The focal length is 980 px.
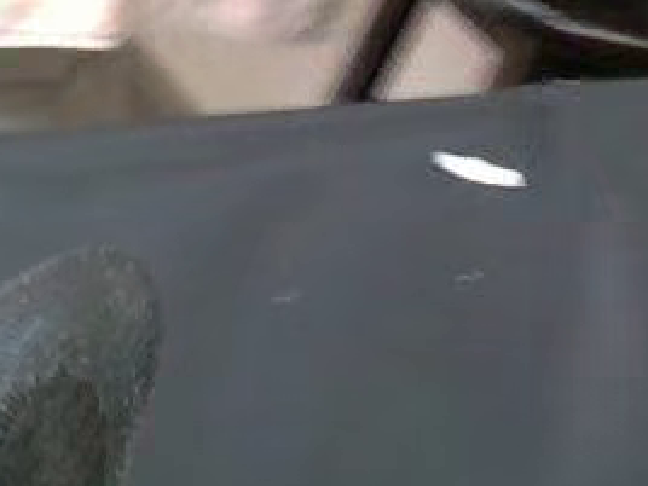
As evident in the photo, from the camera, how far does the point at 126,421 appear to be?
0.097 metres

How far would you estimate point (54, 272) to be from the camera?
0.301ft

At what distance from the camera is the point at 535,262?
0.300 m

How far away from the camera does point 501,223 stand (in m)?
0.312

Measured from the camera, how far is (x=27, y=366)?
74 mm

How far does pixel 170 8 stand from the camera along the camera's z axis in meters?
0.723

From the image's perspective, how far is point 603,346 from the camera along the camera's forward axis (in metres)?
0.274

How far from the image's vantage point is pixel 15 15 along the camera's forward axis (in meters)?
0.663

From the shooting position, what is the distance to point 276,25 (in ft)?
2.587
